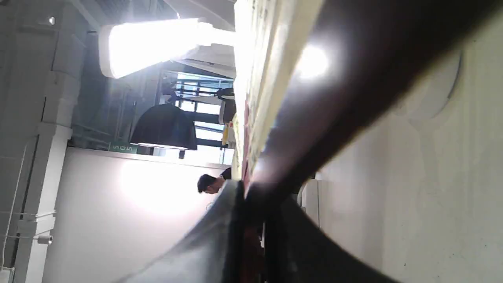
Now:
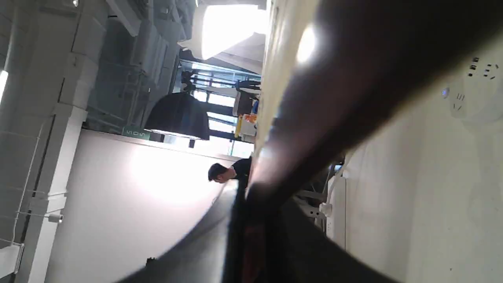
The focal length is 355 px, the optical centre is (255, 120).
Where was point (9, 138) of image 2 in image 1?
out of view
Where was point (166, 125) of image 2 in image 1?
[152, 138]
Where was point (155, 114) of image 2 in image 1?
[140, 128]
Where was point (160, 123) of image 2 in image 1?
[145, 136]
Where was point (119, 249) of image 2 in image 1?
[112, 266]
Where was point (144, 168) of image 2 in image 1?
[133, 182]
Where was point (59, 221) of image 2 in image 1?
[48, 243]
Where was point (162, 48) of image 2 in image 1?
hidden
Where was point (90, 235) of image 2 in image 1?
[81, 254]
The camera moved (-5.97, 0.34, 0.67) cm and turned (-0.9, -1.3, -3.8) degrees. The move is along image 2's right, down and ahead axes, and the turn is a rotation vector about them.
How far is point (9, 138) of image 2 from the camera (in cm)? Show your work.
In image 1: out of view, so can't triangulate
Estimated depth ≈ 381.2 cm
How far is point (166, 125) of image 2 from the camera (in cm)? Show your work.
In image 1: (152, 138)
Lens distortion: small
With the camera's turn undone = (152, 138) rotated by (0.9, 1.3, 3.8) degrees = (160, 126)
Shift in x = 160 − 166 = -6 px, too small to triangulate
Estimated depth ≈ 381.6 cm
